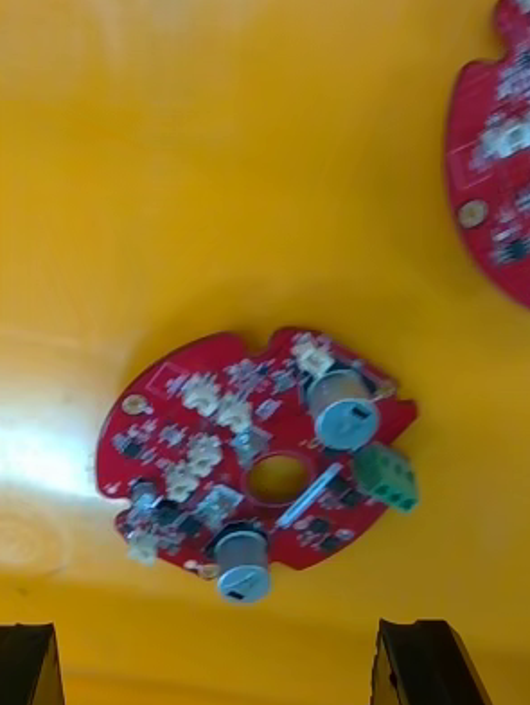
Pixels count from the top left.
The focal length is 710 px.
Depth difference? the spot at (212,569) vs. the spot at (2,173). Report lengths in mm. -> Depth difference is 49 mm.
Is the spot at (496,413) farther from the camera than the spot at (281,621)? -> No
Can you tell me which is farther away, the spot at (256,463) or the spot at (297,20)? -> The spot at (256,463) is deeper.
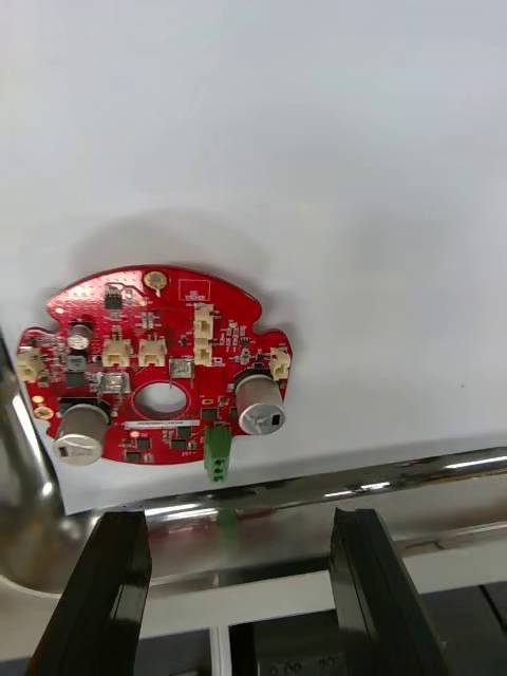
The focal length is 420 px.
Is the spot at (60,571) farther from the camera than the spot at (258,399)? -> Yes
